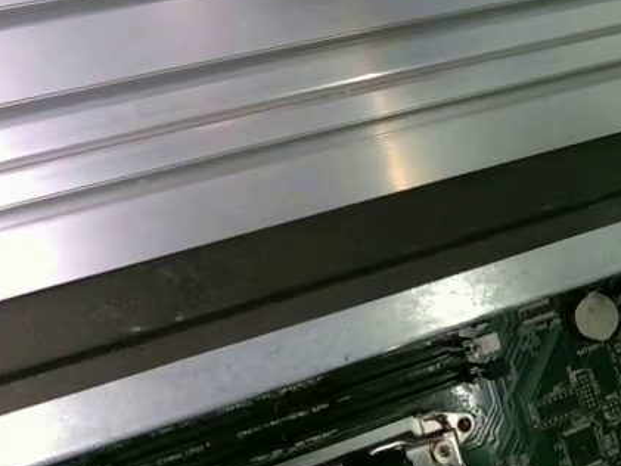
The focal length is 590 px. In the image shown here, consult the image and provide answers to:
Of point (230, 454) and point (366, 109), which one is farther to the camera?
point (366, 109)

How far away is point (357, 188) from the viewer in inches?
10.07

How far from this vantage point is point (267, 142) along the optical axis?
25.3 centimetres

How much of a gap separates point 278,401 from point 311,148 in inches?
4.28

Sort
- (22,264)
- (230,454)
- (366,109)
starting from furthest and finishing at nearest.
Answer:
(366,109) > (22,264) > (230,454)

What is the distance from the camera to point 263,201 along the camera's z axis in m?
0.249

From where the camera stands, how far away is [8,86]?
0.241 meters

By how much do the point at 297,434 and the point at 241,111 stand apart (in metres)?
0.135

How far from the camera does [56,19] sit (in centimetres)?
24.8

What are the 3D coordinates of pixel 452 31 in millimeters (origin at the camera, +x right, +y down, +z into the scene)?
(67, -95, 275)

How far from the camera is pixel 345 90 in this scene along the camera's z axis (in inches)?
10.35

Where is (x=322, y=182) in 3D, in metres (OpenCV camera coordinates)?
(0.005, -0.022, 0.254)

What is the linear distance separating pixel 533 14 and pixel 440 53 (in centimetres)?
5.5

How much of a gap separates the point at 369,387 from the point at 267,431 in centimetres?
4.1

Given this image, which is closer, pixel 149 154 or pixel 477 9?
pixel 149 154

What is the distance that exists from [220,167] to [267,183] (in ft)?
0.068

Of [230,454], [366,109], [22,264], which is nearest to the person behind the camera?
[230,454]

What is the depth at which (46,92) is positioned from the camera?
243mm

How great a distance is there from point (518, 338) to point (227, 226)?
0.127m

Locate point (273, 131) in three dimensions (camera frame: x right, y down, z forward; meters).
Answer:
(-0.016, -0.044, 0.255)

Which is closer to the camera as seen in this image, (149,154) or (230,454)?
(230,454)

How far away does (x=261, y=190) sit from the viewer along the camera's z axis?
0.250 meters

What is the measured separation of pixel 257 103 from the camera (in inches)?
10.08
